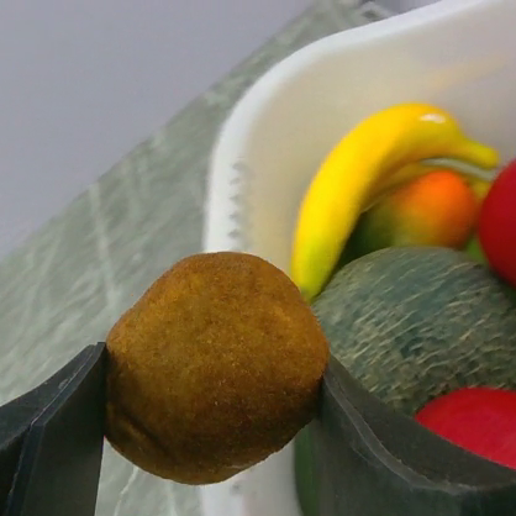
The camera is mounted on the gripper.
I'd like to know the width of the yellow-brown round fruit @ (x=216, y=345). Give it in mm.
57 millimeters

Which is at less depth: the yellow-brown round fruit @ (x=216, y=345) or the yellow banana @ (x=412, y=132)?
the yellow-brown round fruit

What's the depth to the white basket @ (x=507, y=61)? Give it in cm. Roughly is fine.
32 centimeters

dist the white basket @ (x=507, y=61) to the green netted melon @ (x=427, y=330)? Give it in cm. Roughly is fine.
19 centimeters

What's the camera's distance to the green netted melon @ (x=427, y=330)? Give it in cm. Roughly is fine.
24 centimeters

